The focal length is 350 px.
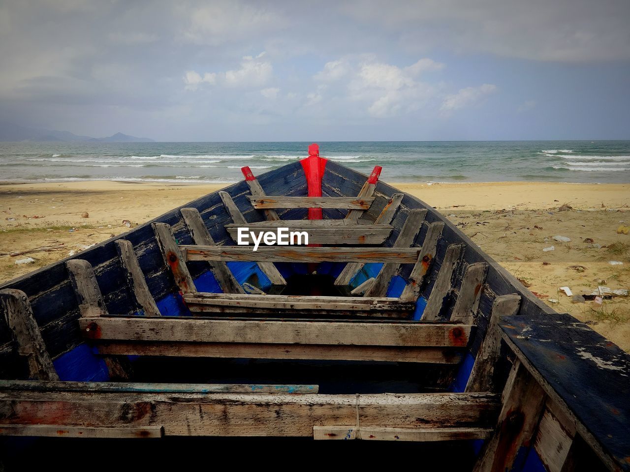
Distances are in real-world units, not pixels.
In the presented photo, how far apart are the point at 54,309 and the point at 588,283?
613 cm

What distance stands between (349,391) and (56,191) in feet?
59.2

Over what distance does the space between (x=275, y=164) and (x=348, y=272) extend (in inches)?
1070

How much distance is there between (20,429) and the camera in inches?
57.2

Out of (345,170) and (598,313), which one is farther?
(345,170)

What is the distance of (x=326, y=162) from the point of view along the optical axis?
6.45 m

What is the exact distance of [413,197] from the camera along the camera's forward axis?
420 centimetres

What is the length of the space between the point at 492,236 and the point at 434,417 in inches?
279

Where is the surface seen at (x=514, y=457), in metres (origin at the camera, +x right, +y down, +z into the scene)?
(0.84, 0.93, 1.46)

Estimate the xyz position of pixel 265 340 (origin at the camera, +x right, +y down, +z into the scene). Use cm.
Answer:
(-31, 66, 220)

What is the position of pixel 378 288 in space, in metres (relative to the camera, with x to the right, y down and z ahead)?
(0.71, 0.59, 3.93)

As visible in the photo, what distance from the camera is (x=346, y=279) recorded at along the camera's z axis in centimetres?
461

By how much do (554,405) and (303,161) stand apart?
5.50 metres

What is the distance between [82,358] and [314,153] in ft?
16.1

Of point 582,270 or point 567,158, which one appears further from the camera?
point 567,158

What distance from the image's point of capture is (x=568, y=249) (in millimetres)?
6379

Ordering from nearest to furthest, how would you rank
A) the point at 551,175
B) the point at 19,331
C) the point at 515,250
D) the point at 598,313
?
the point at 19,331, the point at 598,313, the point at 515,250, the point at 551,175

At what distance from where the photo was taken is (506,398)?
1.39m

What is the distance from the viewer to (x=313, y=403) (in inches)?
56.4

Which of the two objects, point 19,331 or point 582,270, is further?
point 582,270

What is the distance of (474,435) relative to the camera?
1.49 m

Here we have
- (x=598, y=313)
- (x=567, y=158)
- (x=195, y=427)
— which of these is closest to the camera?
(x=195, y=427)

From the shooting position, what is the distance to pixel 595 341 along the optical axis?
3.93 ft
